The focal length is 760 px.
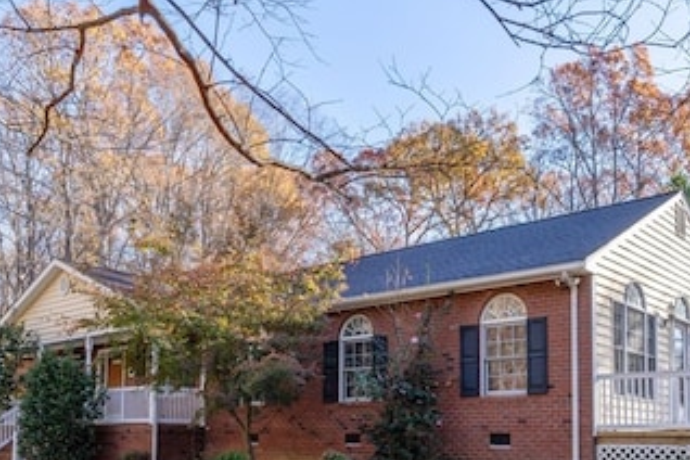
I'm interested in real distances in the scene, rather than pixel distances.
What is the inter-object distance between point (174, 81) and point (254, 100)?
52.2 ft

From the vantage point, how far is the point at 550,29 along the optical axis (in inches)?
128

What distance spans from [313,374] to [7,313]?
9.37 metres

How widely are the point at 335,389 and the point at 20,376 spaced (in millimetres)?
7841

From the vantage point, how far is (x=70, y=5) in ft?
14.1

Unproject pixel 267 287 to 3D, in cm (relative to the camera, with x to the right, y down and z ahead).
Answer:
(-125, 95, 1235)

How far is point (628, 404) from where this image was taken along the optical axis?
38.2 feet

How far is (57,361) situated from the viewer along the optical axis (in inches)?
597

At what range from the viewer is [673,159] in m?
26.1

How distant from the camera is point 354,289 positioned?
1451cm

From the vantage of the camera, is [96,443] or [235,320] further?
[96,443]

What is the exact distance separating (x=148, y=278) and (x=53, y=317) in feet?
19.9

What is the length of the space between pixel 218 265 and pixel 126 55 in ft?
28.0

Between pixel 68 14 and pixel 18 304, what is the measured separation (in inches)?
604

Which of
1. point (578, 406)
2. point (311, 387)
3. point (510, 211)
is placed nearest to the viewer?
point (578, 406)

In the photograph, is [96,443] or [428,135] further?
[96,443]

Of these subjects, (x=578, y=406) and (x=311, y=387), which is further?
(x=311, y=387)

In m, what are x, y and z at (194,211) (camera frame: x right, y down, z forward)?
(-4.37, -0.49, 22.24)

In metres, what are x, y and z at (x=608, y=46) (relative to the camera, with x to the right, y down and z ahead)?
(1.10, -0.75, 3.31)

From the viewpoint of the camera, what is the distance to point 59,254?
83.6 feet

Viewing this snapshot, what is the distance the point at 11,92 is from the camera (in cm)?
443

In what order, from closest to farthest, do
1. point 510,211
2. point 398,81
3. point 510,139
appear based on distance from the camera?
point 398,81, point 510,139, point 510,211

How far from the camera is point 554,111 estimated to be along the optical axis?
2449 centimetres
